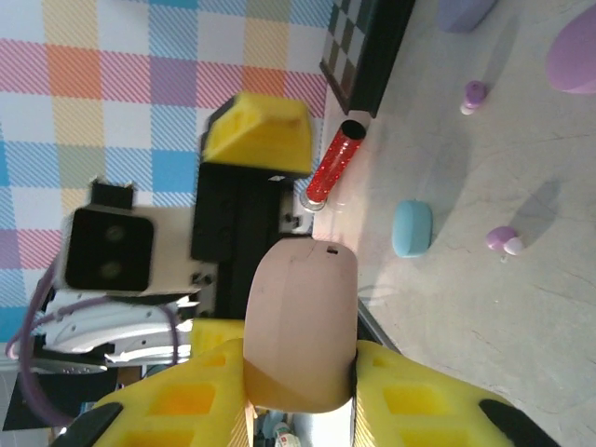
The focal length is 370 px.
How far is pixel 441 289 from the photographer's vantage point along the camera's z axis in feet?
1.147

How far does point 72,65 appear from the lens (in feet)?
2.177

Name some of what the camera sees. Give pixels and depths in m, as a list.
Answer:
- pink case [299, 318]: 0.085 m

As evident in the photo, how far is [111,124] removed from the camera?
2.314 ft

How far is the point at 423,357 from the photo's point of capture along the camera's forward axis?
0.378m

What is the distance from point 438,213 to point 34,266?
796 millimetres

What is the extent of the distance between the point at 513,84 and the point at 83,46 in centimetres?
70.5

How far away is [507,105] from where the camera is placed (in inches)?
10.83

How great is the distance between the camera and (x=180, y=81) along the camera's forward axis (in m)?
0.708

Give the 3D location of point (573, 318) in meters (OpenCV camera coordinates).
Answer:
(0.171, 0.058, 0.222)

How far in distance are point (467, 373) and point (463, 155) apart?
0.190 metres

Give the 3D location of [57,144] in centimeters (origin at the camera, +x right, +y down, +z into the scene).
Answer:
(-45.4, -15.4, 69.7)

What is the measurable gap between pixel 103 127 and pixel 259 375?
0.751 m

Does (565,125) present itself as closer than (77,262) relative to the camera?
No

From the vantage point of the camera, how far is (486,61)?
0.297m

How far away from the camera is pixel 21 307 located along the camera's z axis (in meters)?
0.777

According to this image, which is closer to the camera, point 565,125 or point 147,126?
point 565,125

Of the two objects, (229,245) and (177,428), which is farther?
(229,245)
